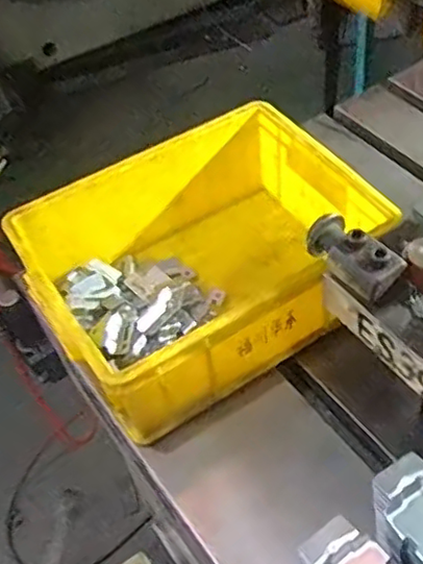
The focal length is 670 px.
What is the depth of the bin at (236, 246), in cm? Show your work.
Edges: (63, 354), (355, 170)
Physical span ≈ 37.7 cm
Span in pixels = sqrt((355 - 63)^2 + (354 - 170)^2) = 345 px
Distance from the camera = focal length * physical span / span in pixels = 670 * 37.7 / 345 = 73.2 cm
